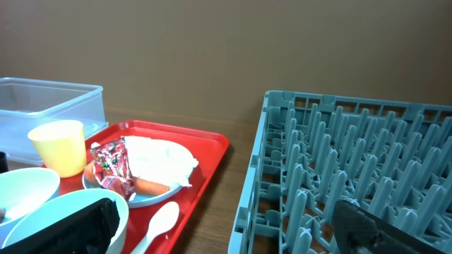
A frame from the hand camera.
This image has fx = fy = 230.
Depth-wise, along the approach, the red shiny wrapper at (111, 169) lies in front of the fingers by 22 centimetres.
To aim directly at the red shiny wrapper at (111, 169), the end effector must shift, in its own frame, down.
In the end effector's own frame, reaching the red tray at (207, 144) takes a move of 4 centimetres to the left, 18 centimetres down and 39 centimetres forward.
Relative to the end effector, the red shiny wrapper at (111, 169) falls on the left.
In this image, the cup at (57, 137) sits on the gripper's left.
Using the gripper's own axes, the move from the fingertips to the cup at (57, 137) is 27 centimetres to the left, 10 centimetres down and 26 centimetres forward.
